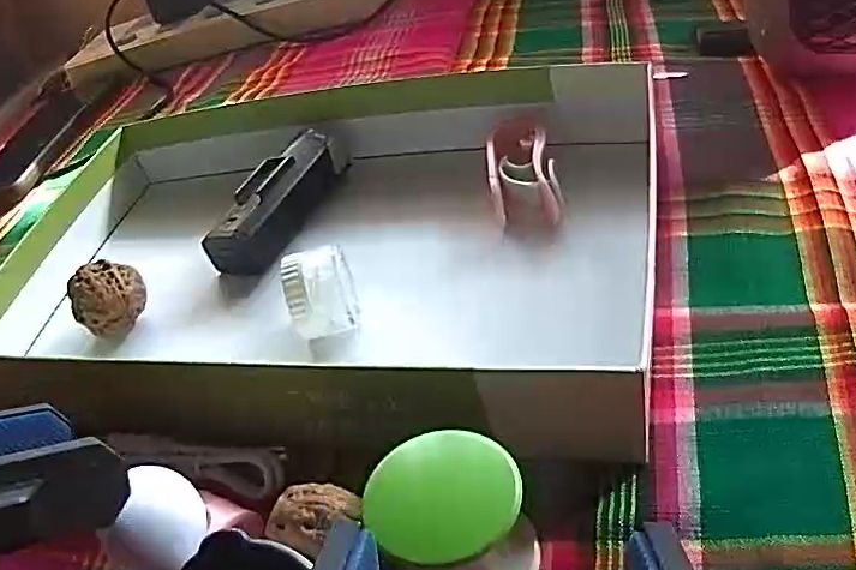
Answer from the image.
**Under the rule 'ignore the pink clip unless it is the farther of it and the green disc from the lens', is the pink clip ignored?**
No

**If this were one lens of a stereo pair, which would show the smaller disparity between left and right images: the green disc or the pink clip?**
The pink clip

